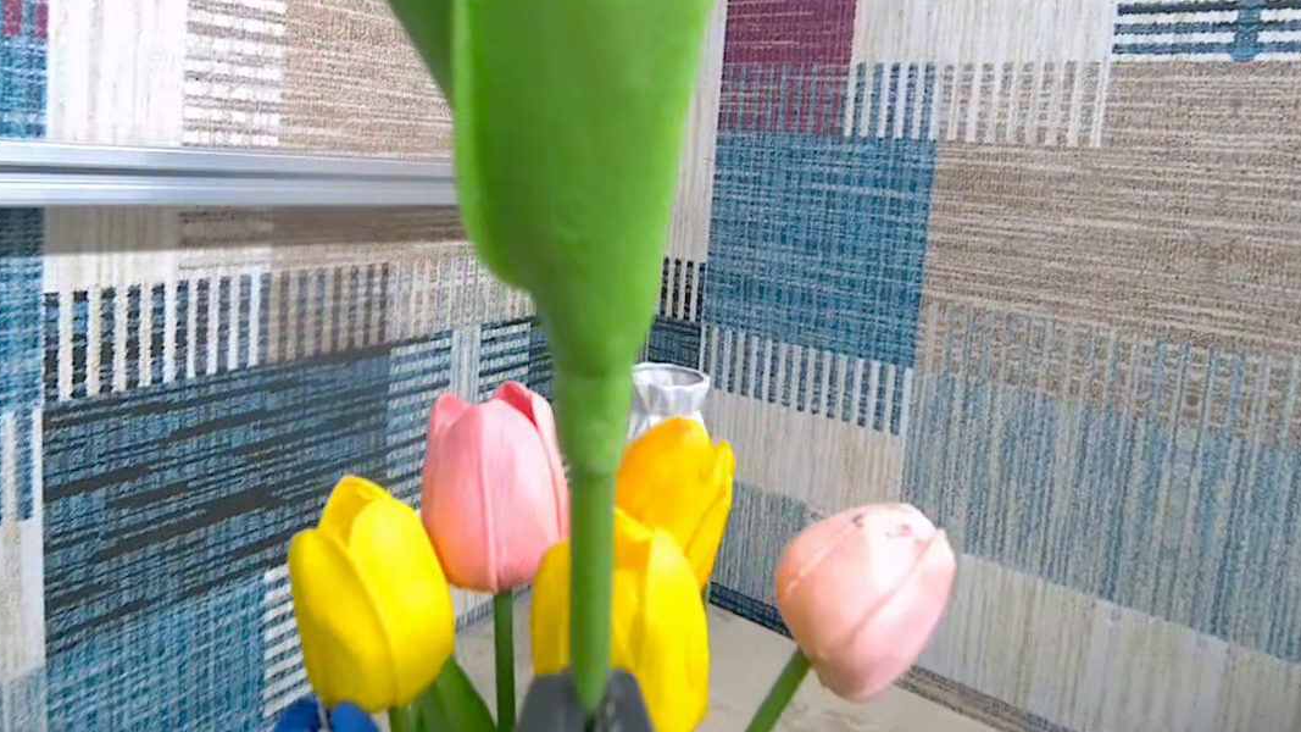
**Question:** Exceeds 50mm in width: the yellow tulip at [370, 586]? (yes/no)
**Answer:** No

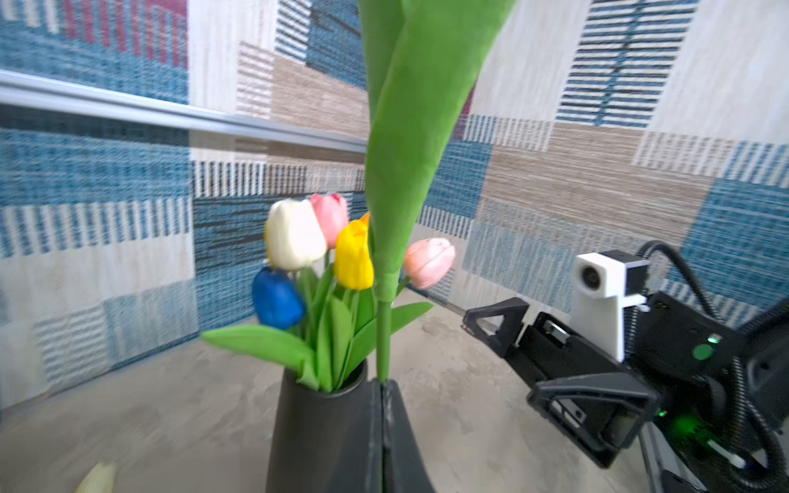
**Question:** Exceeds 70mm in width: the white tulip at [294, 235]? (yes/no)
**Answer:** No

